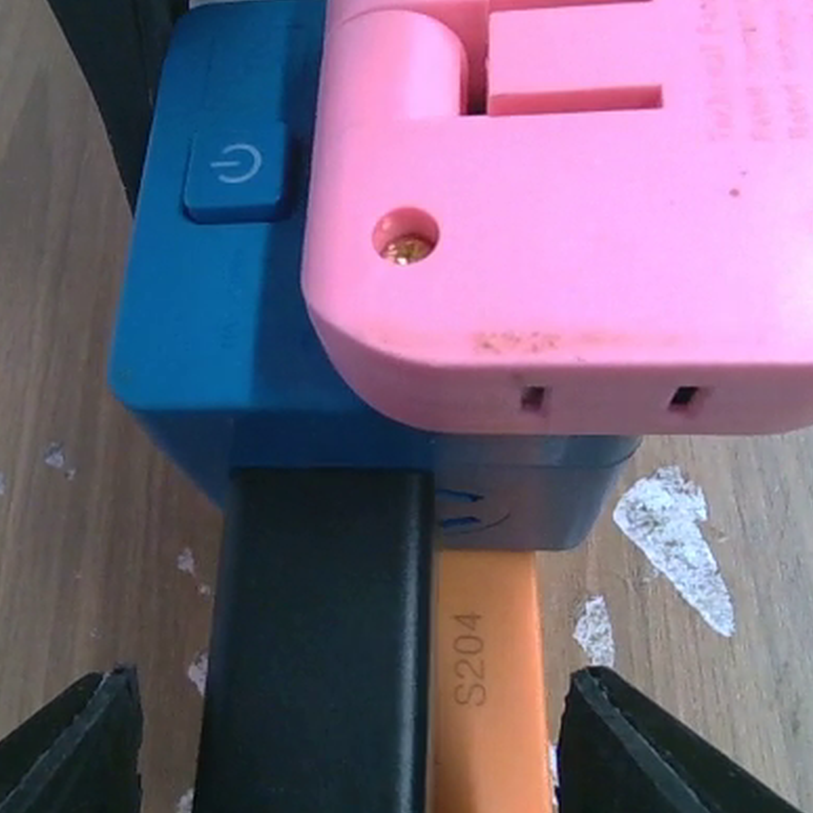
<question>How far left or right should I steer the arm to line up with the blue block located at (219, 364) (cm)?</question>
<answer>left: 1.3 centimeters</answer>
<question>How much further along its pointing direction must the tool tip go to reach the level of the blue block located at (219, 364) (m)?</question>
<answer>0.009 meters</answer>
